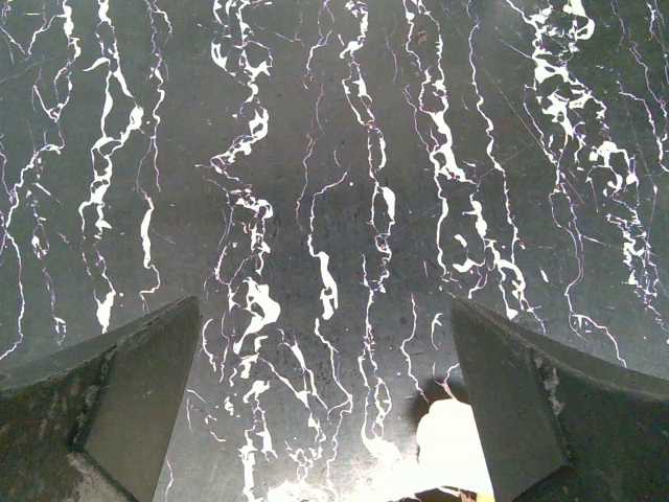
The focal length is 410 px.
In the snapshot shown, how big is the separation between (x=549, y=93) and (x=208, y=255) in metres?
0.31

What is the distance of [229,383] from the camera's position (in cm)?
31.3

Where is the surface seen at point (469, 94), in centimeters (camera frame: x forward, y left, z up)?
(34.1, -12.0, 13.4)

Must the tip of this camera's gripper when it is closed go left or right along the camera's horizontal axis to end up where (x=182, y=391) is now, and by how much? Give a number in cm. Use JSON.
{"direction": "left", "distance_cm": 4.6}

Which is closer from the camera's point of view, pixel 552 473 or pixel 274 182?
pixel 552 473

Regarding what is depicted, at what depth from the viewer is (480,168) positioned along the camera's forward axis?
0.33 meters

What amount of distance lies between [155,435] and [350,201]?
0.25 m

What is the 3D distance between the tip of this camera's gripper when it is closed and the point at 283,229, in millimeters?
187

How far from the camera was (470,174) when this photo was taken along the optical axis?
0.33 m

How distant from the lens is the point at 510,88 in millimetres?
340

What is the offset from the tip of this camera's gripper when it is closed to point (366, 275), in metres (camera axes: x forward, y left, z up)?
(0.172, -0.032, 0.002)

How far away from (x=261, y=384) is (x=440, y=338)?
5.55 inches

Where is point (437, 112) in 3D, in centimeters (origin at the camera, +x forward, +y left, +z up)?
(34.0, -9.2, 11.8)

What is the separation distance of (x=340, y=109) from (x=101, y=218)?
0.22 m

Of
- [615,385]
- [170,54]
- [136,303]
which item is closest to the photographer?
[615,385]

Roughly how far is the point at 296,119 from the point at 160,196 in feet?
0.42

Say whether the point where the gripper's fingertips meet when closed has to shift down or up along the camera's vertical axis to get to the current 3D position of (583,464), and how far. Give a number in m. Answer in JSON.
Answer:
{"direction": "down", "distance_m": 0.019}

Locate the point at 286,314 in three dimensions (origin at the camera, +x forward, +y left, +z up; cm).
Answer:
(32.0, 3.1, -4.6)

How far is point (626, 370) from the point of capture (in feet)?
0.27

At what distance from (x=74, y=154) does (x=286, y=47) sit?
20.3 cm

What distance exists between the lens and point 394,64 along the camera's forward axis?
13.67 inches

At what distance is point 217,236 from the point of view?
330 millimetres

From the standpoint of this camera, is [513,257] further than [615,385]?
Yes

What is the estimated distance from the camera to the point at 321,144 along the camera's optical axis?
0.34 m

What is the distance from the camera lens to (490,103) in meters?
0.34

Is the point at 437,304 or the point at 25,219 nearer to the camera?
the point at 437,304

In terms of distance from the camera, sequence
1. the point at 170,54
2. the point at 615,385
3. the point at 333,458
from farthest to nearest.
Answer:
the point at 170,54, the point at 333,458, the point at 615,385
